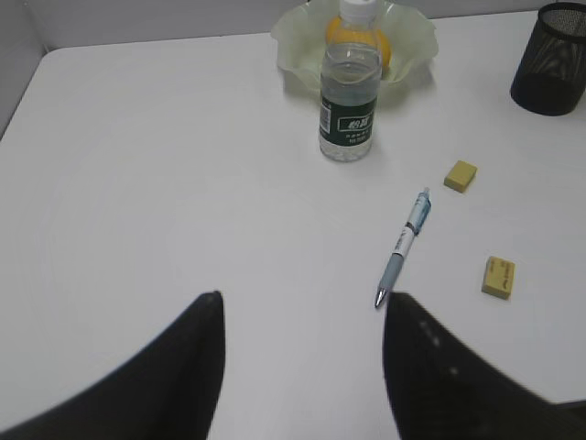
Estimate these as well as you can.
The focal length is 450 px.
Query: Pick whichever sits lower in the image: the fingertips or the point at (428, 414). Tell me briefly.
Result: The point at (428, 414) is lower in the image.
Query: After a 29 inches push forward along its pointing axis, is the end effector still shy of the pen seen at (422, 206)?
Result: no
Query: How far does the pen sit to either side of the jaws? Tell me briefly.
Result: 4.9 inches right to line up with the pen.
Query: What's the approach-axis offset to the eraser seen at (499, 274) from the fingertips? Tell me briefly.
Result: About 9.5 inches along the axis.
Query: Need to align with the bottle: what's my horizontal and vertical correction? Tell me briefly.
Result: 2.0 inches right and 1.6 inches up.
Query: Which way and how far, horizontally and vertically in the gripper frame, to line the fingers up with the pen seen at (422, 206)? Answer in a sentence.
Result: It's 4.9 inches right and 3.6 inches down.
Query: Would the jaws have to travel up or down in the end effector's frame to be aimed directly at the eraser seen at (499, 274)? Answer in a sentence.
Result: Move the gripper down.
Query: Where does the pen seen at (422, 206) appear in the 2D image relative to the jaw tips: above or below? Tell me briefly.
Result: The pen seen at (422, 206) appears above the jaw tips in the 2D image.
